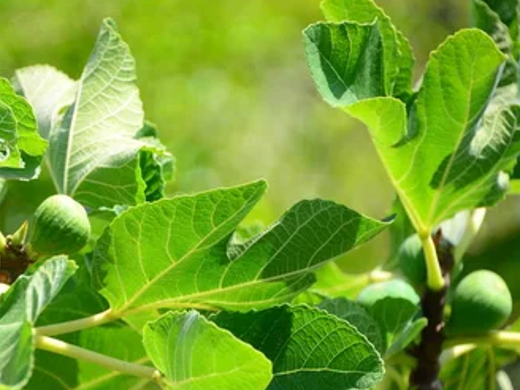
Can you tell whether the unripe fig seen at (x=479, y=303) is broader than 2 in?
nope

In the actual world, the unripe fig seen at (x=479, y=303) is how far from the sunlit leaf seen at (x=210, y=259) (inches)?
6.3 in

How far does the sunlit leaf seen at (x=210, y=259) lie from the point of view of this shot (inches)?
25.3 in

